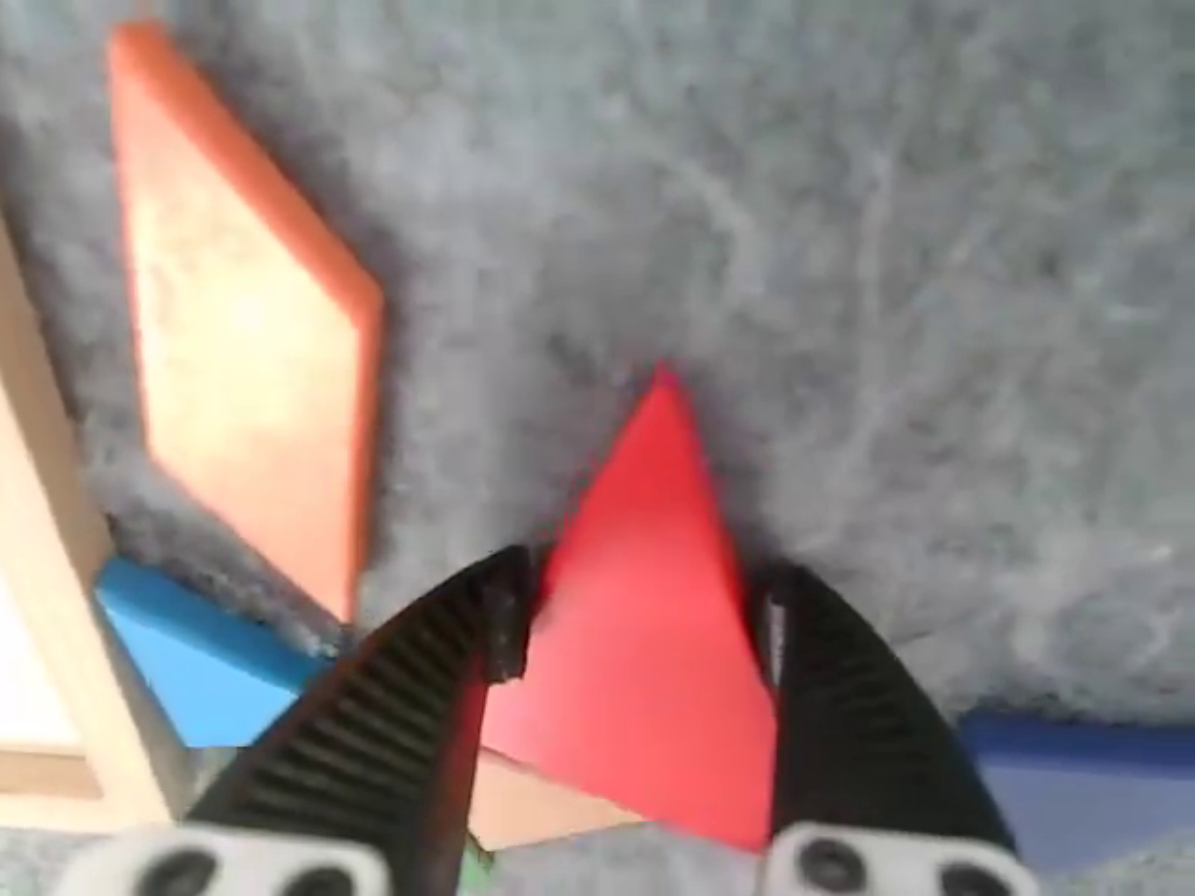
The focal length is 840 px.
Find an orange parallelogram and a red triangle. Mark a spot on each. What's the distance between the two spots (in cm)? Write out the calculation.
Orange parallelogram: pixel (243, 336), depth ≈ 9.7 cm
Red triangle: pixel (645, 598), depth ≈ 11.3 cm
Gap in the image plane ≈ 5.7 cm
Depth gap = 11.3 − 9.7 = 1.6 cm
Total distance = √(gap in the image plane² + depth gap²) = √(5.7² + 1.6²) = 5.9 cm
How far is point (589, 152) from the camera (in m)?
0.092
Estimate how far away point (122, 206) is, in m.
0.097
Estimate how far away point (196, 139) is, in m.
0.086
